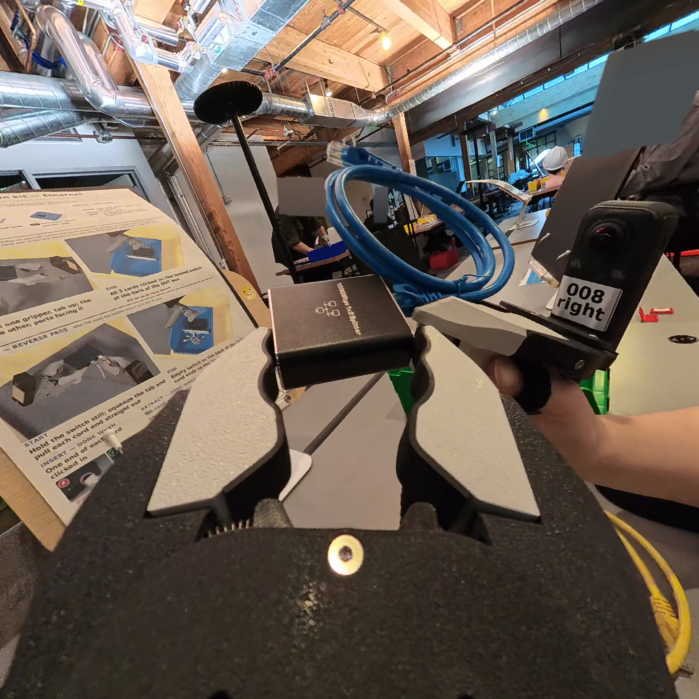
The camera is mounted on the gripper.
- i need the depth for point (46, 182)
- About 2973 mm.
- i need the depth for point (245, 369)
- About 98 mm.
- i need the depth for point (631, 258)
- About 179 mm.
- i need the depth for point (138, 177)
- About 3423 mm.
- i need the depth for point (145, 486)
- About 63 mm.
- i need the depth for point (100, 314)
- About 335 mm.
